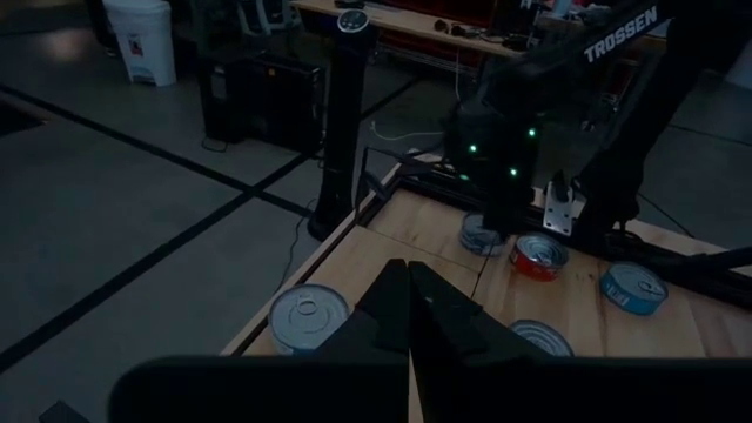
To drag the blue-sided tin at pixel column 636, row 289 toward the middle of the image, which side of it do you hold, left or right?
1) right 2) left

2) left

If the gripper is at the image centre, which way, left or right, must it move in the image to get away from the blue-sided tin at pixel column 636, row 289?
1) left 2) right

1) left

